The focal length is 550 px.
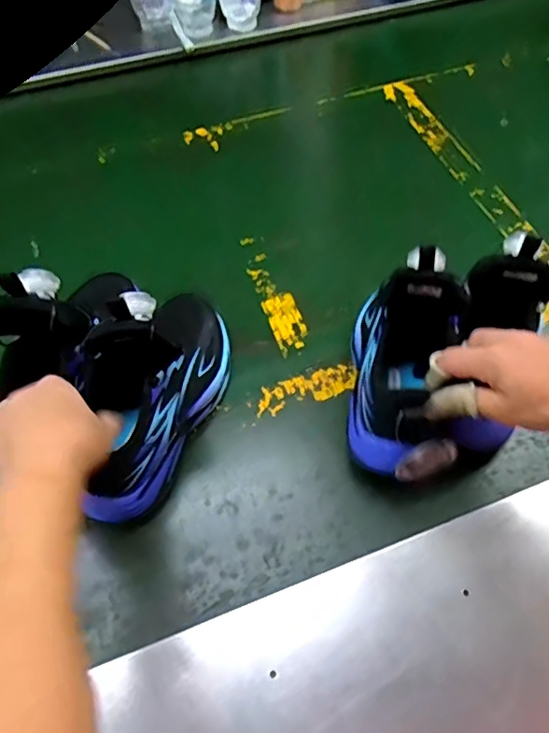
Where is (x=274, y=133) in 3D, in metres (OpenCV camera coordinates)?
(0.000, -0.316, 0.782)

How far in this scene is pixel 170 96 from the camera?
2.831 ft

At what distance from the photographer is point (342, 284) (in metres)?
0.612

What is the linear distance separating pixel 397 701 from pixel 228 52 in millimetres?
922

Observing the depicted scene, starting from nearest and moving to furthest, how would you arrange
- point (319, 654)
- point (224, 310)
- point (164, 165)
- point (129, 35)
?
point (319, 654) < point (224, 310) < point (164, 165) < point (129, 35)

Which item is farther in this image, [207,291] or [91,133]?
[91,133]

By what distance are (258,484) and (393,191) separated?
1.382 feet

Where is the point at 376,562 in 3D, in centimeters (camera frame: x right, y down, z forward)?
(7.8, 15.0, 41.1)

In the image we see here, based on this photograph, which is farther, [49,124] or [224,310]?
[49,124]

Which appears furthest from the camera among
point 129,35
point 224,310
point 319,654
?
point 129,35

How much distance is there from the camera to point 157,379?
0.442 metres

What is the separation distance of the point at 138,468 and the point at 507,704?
32.2 cm

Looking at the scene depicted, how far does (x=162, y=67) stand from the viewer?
855mm

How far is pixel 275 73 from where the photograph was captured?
3.224 ft

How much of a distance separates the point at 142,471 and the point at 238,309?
220 mm

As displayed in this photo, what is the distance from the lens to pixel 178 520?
47.0 cm

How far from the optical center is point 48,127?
2.590 ft

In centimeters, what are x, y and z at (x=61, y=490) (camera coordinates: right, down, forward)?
(-11.5, 6.8, 30.1)

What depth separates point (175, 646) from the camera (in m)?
0.402

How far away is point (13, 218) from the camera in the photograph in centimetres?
68.9

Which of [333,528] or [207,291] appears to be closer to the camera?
[333,528]

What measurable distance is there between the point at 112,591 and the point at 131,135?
60.4 cm

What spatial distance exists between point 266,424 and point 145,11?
73.8 centimetres
